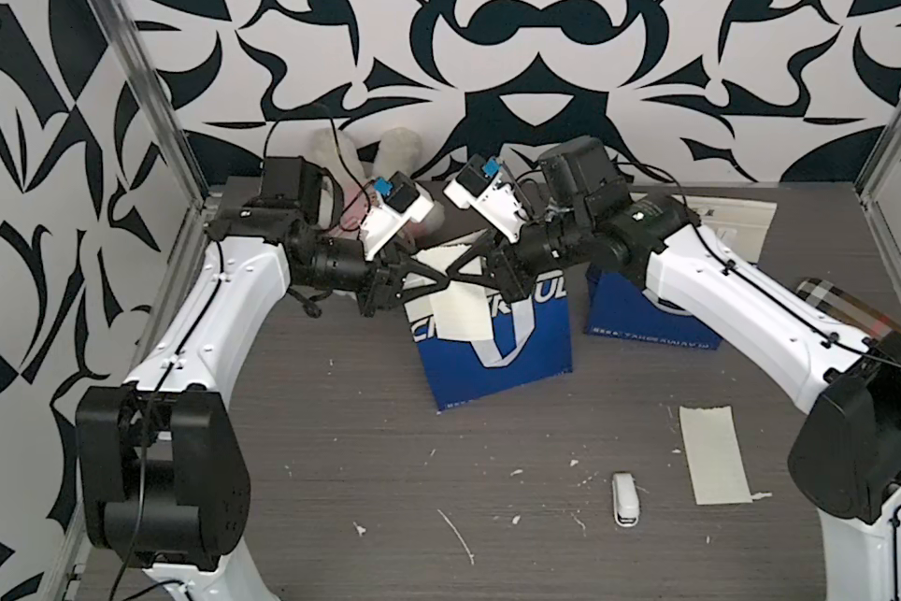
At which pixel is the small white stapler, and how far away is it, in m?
(627, 509), 0.847 m
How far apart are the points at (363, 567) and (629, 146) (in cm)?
77.3
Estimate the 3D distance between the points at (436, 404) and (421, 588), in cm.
22.6
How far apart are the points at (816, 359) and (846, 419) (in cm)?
5.1
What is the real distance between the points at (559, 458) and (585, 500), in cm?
6.3
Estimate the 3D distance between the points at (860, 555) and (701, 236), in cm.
28.9
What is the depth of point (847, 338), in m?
0.53
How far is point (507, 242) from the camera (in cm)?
72.7
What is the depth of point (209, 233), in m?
0.62
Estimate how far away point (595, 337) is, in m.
1.03
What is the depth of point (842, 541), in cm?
58.7
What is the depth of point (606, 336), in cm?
101.9
